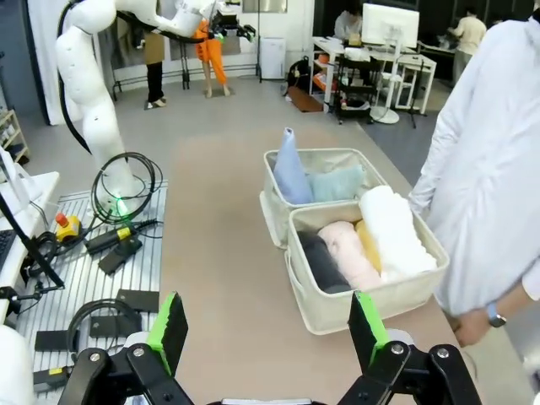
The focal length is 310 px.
The surface at (435,228) vs the dark grey rolled towel at pixel (321,262), which is nearer the lens? The dark grey rolled towel at pixel (321,262)
Of the surface at (165,345) and the surface at (393,46), which has the smaller depth? The surface at (165,345)
Determine whether the surface at (402,230) is located at a distance greater than 900 mm from the camera. Answer yes or no. No
distance camera the surface at (240,155) 1007 mm
